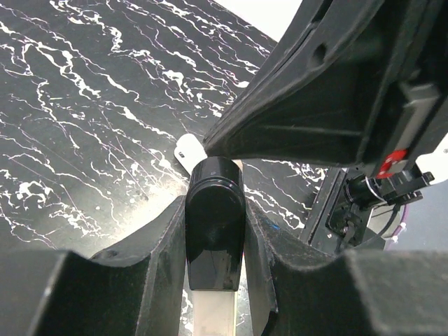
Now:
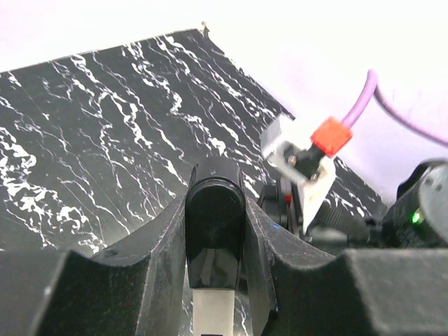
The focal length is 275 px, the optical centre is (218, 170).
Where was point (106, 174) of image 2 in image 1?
[57, 138]
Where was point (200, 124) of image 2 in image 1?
[149, 57]
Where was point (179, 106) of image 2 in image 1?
[120, 42]
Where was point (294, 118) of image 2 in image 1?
[254, 28]
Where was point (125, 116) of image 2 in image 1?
[60, 67]
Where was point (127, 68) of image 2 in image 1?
[45, 8]
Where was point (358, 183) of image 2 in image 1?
hidden
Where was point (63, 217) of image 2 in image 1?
[24, 194]
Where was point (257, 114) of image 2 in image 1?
[211, 32]
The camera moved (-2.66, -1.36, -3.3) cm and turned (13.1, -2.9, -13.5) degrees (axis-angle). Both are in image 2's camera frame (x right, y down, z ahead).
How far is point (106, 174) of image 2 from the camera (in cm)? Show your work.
Match in image 1: (57, 138)
Lens distortion: small
Without the rotation = (57, 138) rotated by (-13.1, 2.9, 13.5) degrees = (81, 167)
Disparity in x = 81 - 106 = -25 px
Pixels from centre = 81 - 218 = -137 px
Depth = (focal length * move right - pixels from centre * move ahead) / disparity = (275 * (-2.66) - (-137) * (-3.3)) / (-25) = (-731.5 - 452.1) / (-25) = -1183.6 / (-25) = 47.3 cm
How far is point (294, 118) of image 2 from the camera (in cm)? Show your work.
Match in image 1: (254, 28)
Lens distortion: small
Without the rotation = (254, 28) rotated by (-13.1, 2.9, 13.5) degrees = (288, 111)
Disparity in y = 111 - 118 = -7 px, too small to triangulate
Depth by eye ~ 73.7 cm
